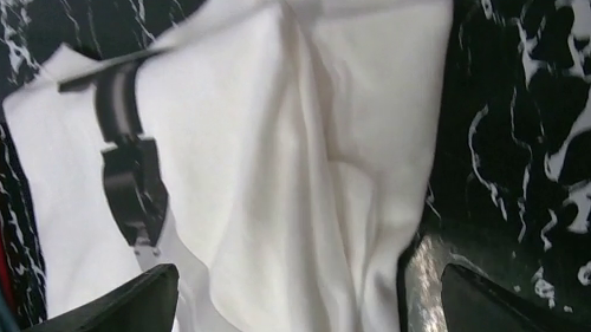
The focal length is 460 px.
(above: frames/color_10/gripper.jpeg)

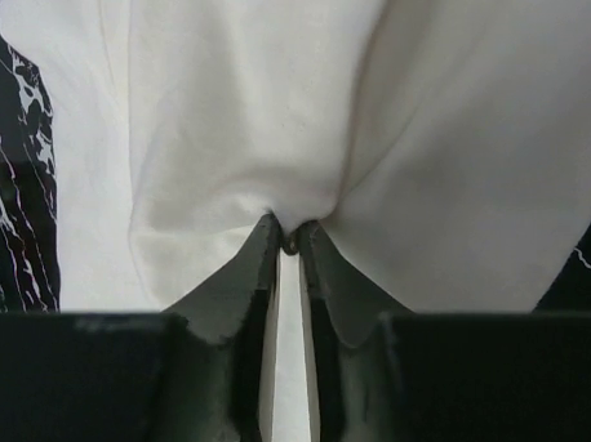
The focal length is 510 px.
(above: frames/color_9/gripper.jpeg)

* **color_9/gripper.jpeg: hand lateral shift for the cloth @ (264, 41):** Left 6 mm
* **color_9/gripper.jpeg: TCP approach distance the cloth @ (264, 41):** 39 mm
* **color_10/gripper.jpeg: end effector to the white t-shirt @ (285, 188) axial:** 46 mm
